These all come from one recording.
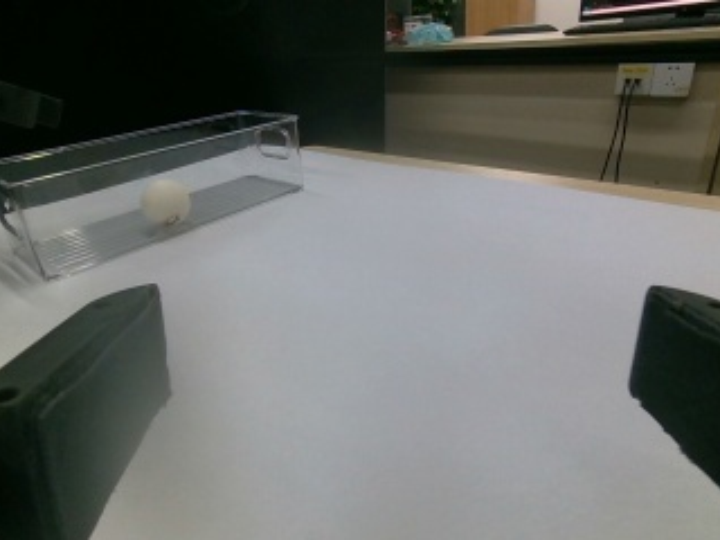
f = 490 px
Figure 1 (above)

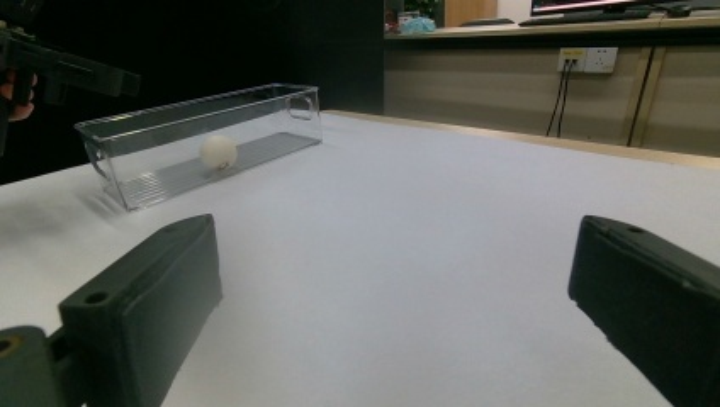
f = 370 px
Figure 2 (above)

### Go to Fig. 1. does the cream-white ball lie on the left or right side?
left

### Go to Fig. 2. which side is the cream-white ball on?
left

